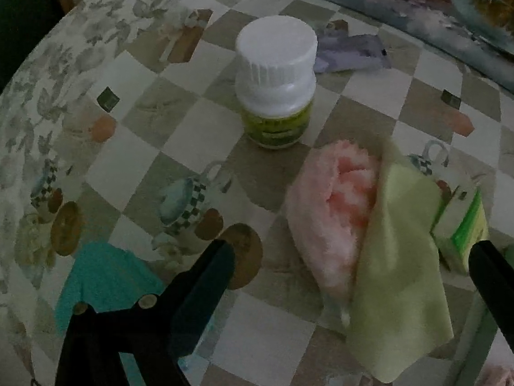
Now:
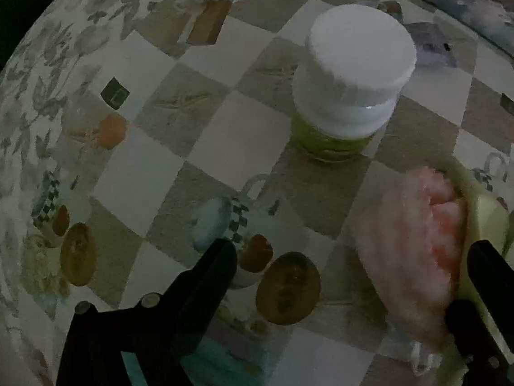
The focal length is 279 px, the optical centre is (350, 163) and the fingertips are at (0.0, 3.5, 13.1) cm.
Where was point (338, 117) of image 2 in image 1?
[260, 98]
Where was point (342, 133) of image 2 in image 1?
[267, 112]
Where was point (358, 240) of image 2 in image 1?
[287, 209]
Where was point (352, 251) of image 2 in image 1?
[286, 221]
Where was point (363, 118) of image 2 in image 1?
[281, 97]
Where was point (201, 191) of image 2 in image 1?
[170, 174]
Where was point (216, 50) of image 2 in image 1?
[189, 66]
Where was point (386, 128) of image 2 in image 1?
[326, 122]
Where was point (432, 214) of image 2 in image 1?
[339, 177]
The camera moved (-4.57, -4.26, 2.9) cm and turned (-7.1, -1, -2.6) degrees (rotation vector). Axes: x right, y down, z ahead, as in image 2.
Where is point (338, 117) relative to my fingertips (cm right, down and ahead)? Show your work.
Same point in image 1: (260, 98)
Lens distortion: too large to triangulate
Estimated depth ≈ 13.5 cm
Right of the camera = (x - centre x) * depth / focal length = (338 - 350) * 13.5 / 279 = -0.6 cm
Down from the camera = (y - centre y) * depth / focal length = (117 - 163) * 13.5 / 279 = -2.2 cm
Offset = (right, down, depth) - fingertips = (-0.6, -2.2, 13.5) - (0.0, 3.5, 13.1) = (-0.6, -5.7, 0.4) cm
Between the fingers? no
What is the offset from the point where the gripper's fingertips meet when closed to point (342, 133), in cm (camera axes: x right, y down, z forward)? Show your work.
Same point in image 1: (267, 112)
Lens distortion: small
Corrected for the turn = (267, 112) rotated by (7.1, 1, 2.6) degrees = (273, 72)
Shift in x = 273 - 342 = -69 px
Pixels from centre = 273 - 350 = -77 px
Depth = (focal length * move right - pixels from centre * move ahead) / shift = (279 * (-4.57) - (-77) * 2.9) / (-69) = (-1275.03 - (-223.3)) / (-69) = -1051.73 / (-69) = 15.2 cm
Right of the camera = (x - centre x) * depth / focal length = (342 - 350) * 15.2 / 279 = -0.4 cm
Down from the camera = (y - centre y) * depth / focal length = (133 - 163) * 15.2 / 279 = -1.6 cm
Offset = (right, down, depth) - fingertips = (-0.4, -1.6, 15.2) - (0.0, 3.5, 13.1) = (-0.4, -5.1, 2.1) cm
Between the fingers? no
